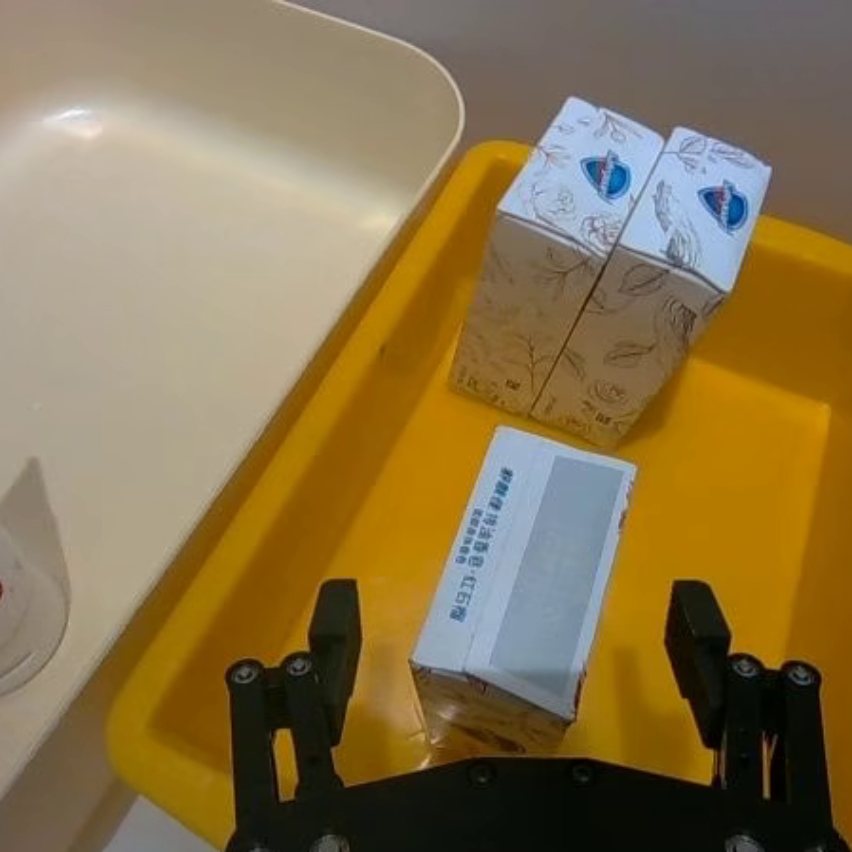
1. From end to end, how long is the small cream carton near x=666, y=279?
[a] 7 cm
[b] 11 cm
b
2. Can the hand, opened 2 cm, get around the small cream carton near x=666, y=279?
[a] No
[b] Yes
a
